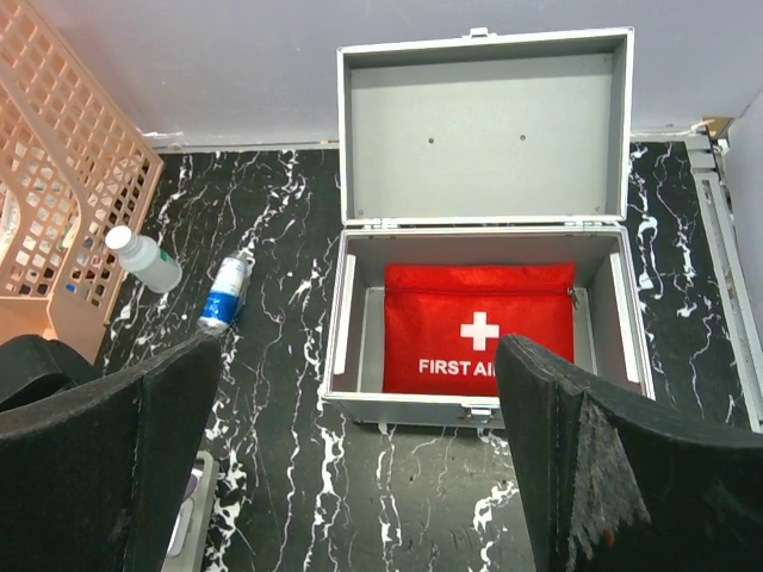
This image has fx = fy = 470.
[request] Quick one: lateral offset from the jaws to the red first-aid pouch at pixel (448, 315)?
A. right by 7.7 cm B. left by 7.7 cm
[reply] A
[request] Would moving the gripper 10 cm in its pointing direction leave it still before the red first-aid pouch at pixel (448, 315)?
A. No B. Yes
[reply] B
